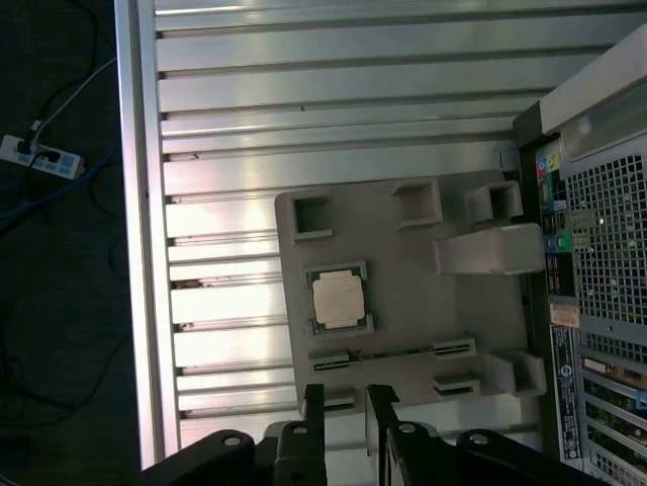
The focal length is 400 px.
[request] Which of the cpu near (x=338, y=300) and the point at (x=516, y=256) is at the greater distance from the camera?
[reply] The cpu near (x=338, y=300).
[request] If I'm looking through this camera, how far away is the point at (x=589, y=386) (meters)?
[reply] Roughly 0.338 m.
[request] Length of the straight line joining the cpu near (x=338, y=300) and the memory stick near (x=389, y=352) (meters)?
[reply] Roughly 0.070 m.
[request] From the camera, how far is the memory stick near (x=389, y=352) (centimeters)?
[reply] Roughly 36.4 cm.
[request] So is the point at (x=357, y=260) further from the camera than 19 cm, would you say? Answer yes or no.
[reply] Yes.
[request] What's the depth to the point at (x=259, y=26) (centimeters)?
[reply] Roughly 38.1 cm.
